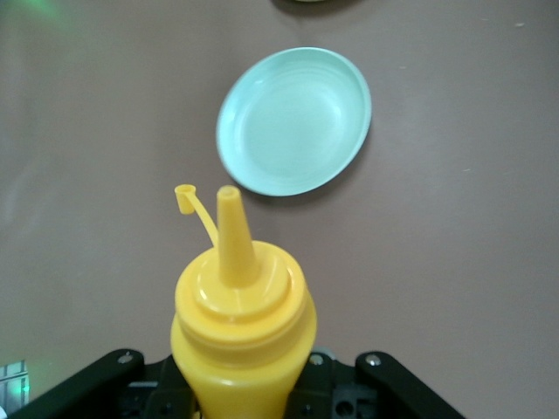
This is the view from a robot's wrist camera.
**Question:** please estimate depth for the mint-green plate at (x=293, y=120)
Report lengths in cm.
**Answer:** 43.7 centimetres

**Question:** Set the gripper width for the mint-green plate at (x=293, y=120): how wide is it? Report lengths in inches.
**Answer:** 7.9 inches

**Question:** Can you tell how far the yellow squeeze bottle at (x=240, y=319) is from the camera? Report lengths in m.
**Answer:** 0.090 metres

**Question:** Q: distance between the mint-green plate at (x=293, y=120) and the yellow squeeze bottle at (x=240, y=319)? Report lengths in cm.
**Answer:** 37.7 centimetres

